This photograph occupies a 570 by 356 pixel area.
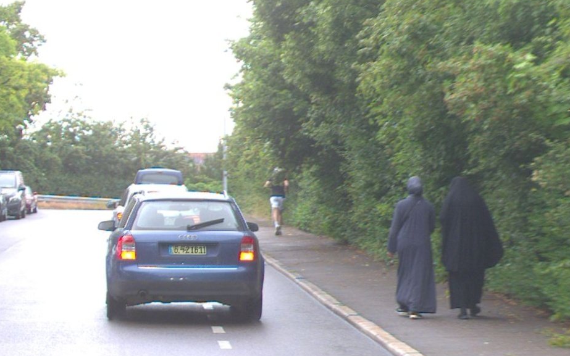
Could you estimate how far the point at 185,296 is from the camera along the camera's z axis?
22.4m

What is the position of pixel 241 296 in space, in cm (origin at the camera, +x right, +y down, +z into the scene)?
(-46, 124, 2228)

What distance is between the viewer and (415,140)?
35.1 meters

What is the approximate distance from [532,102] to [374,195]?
676 inches

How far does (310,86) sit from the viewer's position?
44928 millimetres

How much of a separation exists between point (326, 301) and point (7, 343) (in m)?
8.07

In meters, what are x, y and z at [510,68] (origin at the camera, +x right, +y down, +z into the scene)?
(2.26, -1.09, 21.18)

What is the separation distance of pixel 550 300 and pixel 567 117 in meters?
2.76

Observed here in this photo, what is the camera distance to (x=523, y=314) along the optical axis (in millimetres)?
23313

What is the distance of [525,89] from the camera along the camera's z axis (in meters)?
21.3

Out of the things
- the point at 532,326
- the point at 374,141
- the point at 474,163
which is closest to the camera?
the point at 532,326

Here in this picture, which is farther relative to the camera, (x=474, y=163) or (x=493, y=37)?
(x=474, y=163)

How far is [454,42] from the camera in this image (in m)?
24.3

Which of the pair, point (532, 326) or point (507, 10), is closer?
point (532, 326)

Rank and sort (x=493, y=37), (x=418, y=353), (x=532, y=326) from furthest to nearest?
(x=493, y=37) > (x=532, y=326) > (x=418, y=353)

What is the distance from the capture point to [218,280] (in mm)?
22224

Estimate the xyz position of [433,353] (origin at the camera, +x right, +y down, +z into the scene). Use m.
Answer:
(1.28, 1.51, 18.25)

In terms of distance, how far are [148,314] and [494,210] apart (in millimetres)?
3997

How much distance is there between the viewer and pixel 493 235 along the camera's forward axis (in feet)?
75.3

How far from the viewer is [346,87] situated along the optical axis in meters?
39.6

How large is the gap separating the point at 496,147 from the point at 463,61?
12.4ft

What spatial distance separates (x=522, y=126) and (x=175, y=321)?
4.29m

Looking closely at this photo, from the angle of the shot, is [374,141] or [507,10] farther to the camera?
[374,141]
